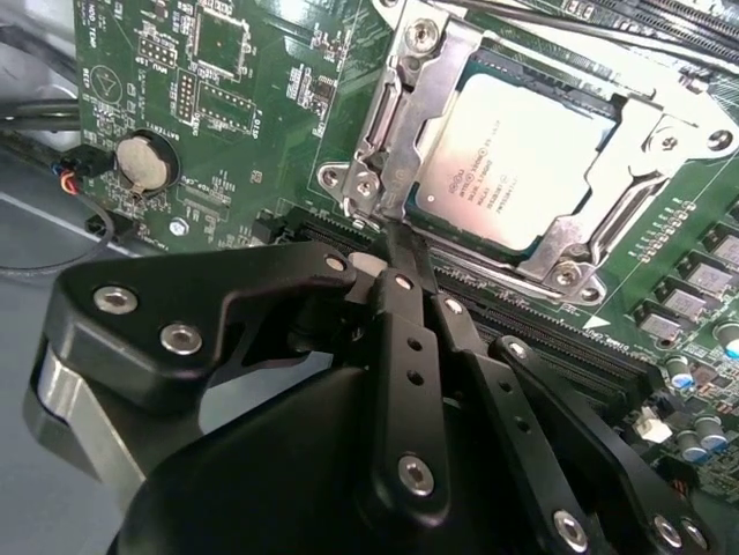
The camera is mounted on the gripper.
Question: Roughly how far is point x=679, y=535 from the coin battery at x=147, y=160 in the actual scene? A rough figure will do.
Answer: About 18 cm, straight-line.

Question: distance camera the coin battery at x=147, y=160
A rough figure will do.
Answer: 16 cm.

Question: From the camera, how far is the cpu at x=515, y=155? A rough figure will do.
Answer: The camera is 13 cm from the cpu at x=515, y=155.

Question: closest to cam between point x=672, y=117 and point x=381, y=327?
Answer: The closer one is point x=381, y=327.

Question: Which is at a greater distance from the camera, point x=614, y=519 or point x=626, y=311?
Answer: Probably point x=626, y=311.

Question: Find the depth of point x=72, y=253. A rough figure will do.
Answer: Its depth is about 18 cm.

